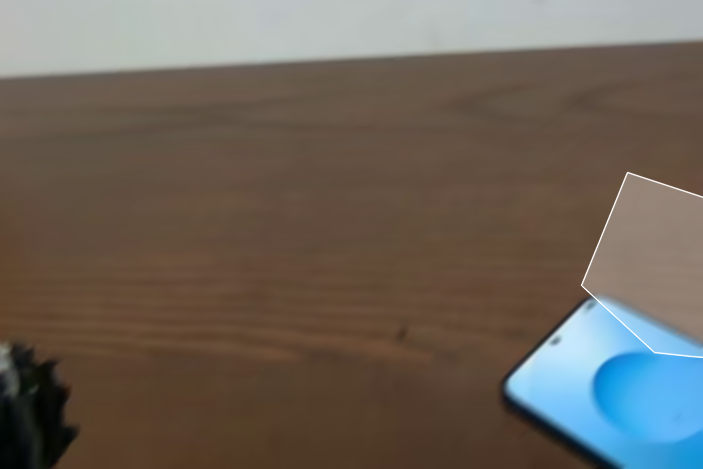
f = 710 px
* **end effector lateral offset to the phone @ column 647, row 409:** right 96mm
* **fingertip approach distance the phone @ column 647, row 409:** 136mm
